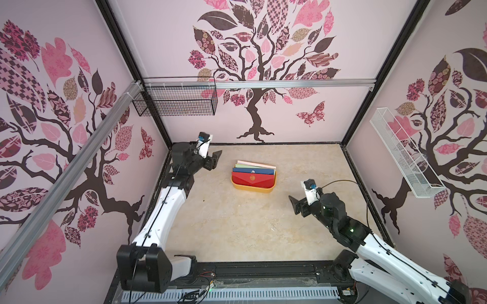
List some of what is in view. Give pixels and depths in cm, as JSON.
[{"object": "red envelope", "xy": [248, 179], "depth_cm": 94.8}, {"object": "navy blue envelope", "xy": [261, 171], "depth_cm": 98.5}, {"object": "pink envelope", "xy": [247, 163], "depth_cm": 104.8}, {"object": "mint green envelope", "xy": [237, 165], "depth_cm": 102.6}, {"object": "black wire basket", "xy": [148, 102], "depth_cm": 101.0}, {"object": "aluminium rail", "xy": [49, 205], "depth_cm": 48.6}]
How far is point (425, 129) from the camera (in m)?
0.709
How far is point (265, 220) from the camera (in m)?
0.904
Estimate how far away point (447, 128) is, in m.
0.628
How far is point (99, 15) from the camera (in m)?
0.695
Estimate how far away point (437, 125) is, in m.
0.664
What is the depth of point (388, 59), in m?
0.846
